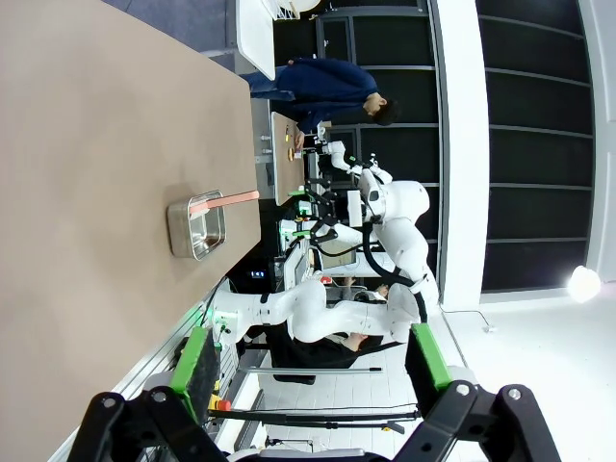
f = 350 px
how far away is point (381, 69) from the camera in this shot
The camera is 391 cm from point (381, 69).
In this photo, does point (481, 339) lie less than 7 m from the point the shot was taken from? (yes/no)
Yes
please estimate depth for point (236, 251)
Somewhere near 104 cm.
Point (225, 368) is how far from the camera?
126 cm, roughly.
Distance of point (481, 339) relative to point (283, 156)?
It's about 303 cm.
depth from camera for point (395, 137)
Roughly 415 cm from the viewpoint.
